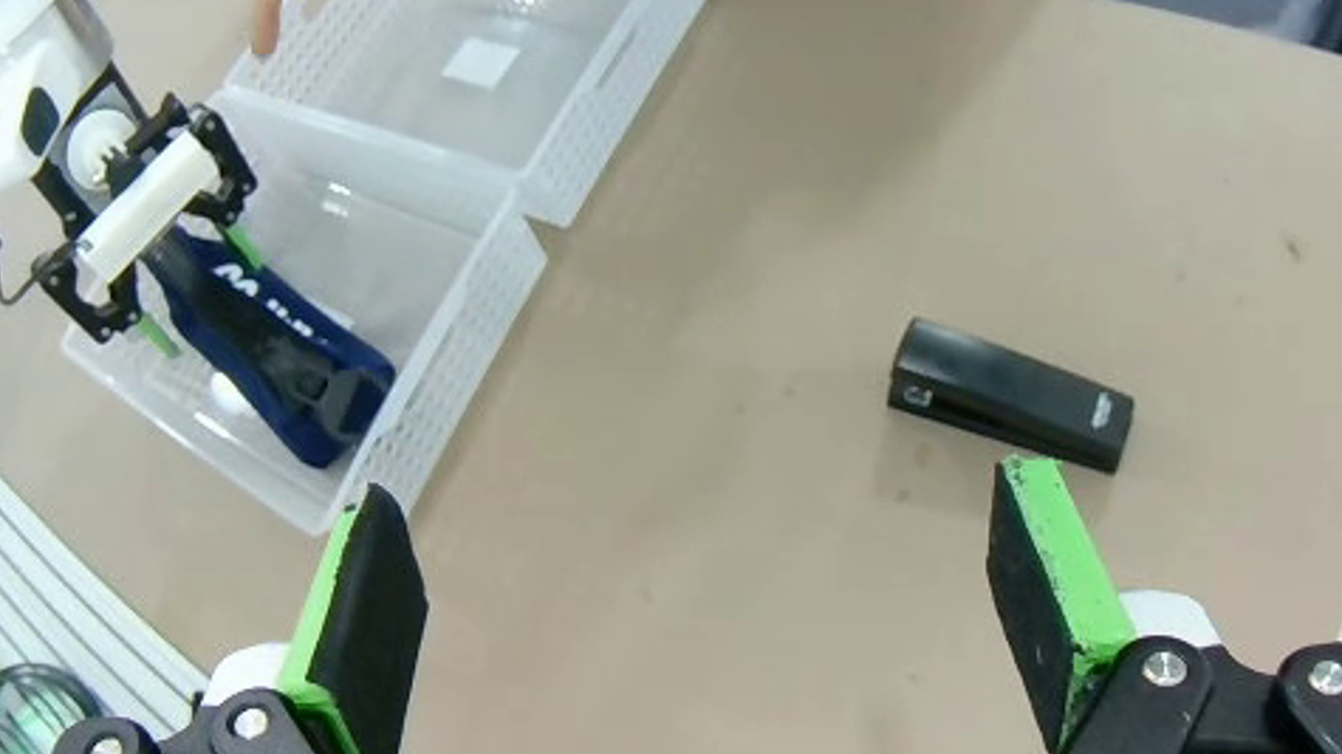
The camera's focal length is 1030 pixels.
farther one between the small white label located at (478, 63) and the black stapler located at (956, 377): the small white label
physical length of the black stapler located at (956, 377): 110 millimetres
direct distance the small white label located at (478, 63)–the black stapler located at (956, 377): 414 millimetres
